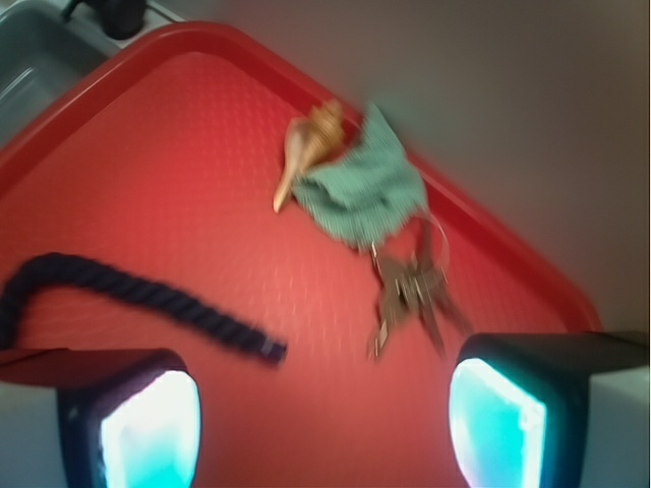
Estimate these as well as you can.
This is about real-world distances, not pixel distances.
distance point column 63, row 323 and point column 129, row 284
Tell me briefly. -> Roughly 4.5 cm.
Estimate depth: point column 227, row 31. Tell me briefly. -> Depth: 25.1 cm.
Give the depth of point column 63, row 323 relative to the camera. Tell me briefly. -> The depth is 18.1 cm.
